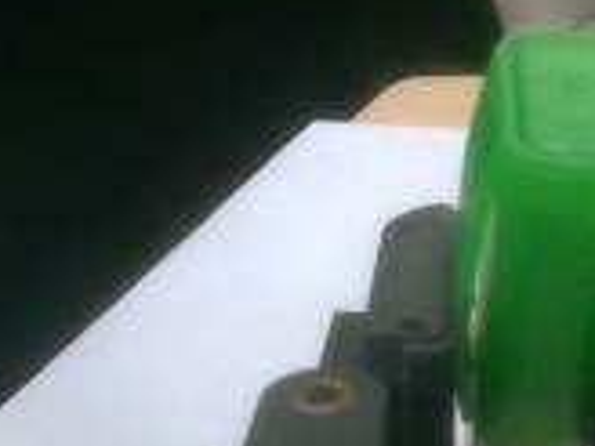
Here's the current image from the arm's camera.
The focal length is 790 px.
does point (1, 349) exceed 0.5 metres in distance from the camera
yes
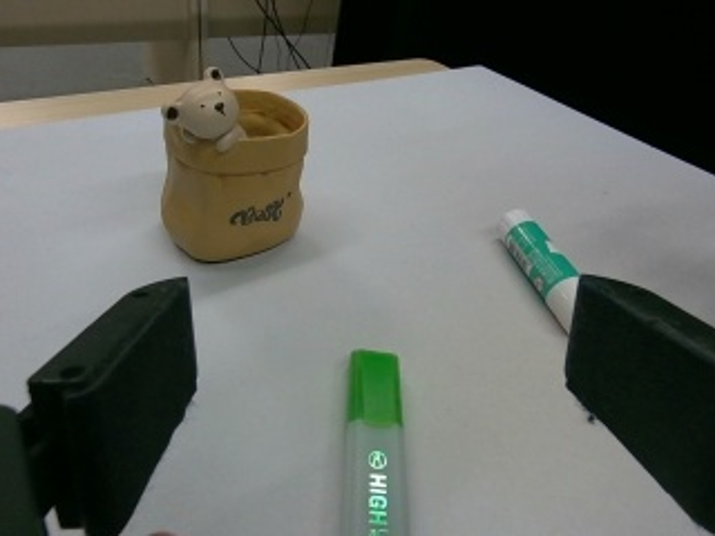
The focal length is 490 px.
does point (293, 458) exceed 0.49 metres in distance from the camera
no
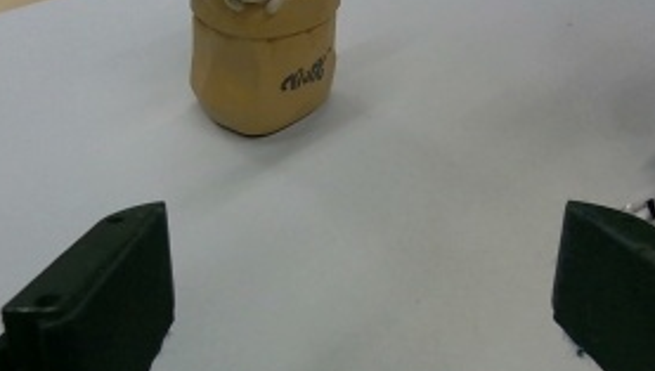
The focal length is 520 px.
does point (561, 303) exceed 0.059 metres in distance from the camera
yes
